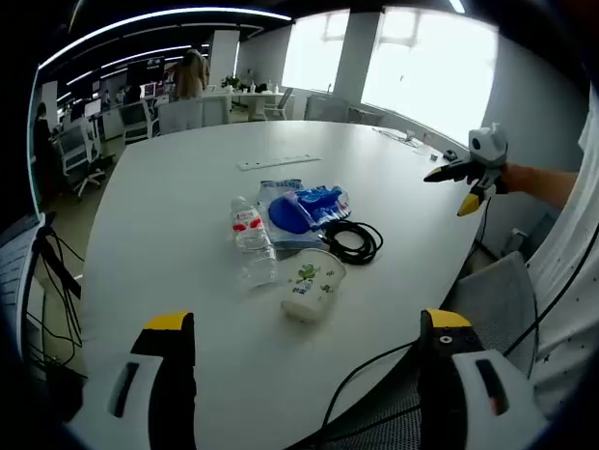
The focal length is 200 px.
nearer the camera? the cup near [311, 285] or the surface at [195, 70]
Return JSON. -> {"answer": "cup near [311, 285]"}
Let me know the depth of the surface at [461, 328]. I need it in cm. Return JSON. -> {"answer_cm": 6.7}
Can you see whether the surface at [230, 92] or the surface at [189, 83] is farther from the camera? Return JSON. -> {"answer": "surface at [230, 92]"}
what depth is the surface at [346, 354] at
I need it in cm. Return JSON. -> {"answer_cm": 21.8}
How far does the surface at [197, 300] lie from the point of view of this shot? I need it in cm. Return JSON. -> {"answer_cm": 24.7}
